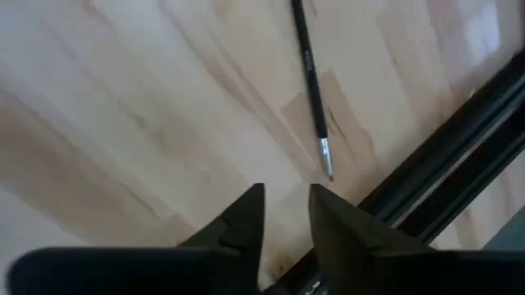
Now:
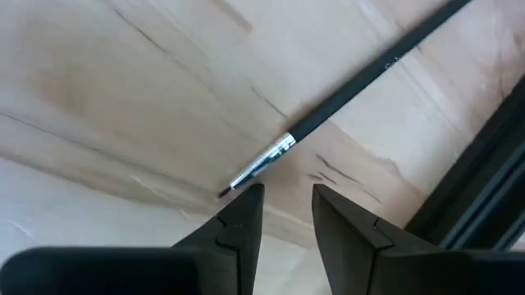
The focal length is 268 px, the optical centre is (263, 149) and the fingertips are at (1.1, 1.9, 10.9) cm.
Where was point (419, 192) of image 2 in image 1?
[381, 171]
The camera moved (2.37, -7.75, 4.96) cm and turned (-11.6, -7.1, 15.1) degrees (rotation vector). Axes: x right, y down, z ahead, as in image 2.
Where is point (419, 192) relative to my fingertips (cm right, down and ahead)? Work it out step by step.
In image 1: (381, 171)
Lens distortion: small
Without the rotation = (381, 171) rotated by (11.6, 7.1, -15.1) degrees = (420, 78)
Disparity in y = 78 - 192 = -114 px
Pixels from centre = 78 - 149 = -71 px
Depth = (focal length × move down - pixels from centre × move ahead) / disparity = (268 × (-7.75) - (-71) × 4.96) / (-114) = (-2077 - (-352.16)) / (-114) = -1724.84 / (-114) = 15.1 cm
Right of the camera ≈ 8.9 cm
Down from the camera ≈ 2.4 cm
From the fingertips = (right, down, depth) - fingertips = (8.9, 2.4, 15.1) - (1.1, 1.9, 10.9) = (7.8, 0.5, 4.2) cm
Would the fingertips close on that exact spot? no
